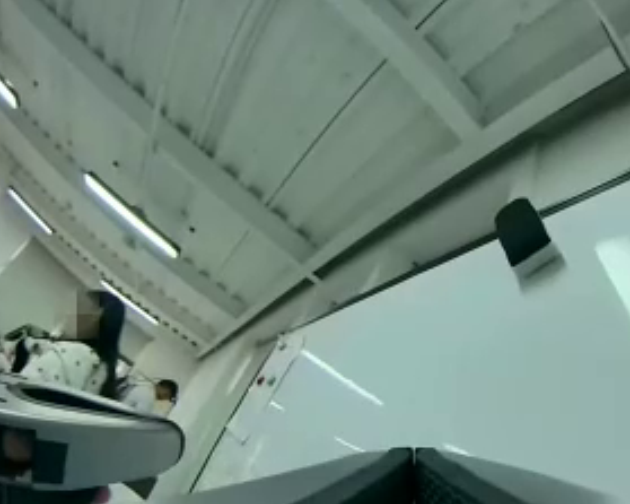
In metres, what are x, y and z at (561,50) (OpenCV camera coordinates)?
(0.920, -0.841, 1.021)

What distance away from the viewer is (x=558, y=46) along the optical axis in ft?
3.33

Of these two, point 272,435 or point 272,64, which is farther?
point 272,64

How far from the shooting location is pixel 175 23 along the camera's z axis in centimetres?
171.6

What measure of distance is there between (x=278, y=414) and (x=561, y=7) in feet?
5.30

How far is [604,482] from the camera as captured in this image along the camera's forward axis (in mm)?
131

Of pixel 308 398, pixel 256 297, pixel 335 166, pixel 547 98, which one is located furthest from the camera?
pixel 256 297

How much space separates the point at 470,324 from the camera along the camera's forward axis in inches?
13.85

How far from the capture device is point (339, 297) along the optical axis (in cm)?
241.5

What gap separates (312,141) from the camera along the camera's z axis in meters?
2.02

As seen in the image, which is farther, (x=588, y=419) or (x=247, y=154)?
(x=247, y=154)

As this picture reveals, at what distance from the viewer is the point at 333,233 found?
2508 mm

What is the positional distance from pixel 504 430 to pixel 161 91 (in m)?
2.40

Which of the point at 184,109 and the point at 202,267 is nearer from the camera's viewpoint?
the point at 184,109

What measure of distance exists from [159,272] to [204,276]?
4.244 ft

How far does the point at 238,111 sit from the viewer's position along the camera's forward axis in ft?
7.13

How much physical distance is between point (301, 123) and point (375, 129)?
46.9cm

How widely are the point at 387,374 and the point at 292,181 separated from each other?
2.04 meters

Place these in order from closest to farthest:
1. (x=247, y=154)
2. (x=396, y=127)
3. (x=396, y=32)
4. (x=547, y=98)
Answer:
(x=547, y=98) < (x=396, y=32) < (x=396, y=127) < (x=247, y=154)

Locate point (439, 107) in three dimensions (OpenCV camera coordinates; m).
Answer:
(0.485, -0.610, 1.292)

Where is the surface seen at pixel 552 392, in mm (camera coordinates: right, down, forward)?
(178, 110, 208)

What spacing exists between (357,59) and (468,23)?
550 millimetres

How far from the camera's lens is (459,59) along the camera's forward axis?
50.78 inches
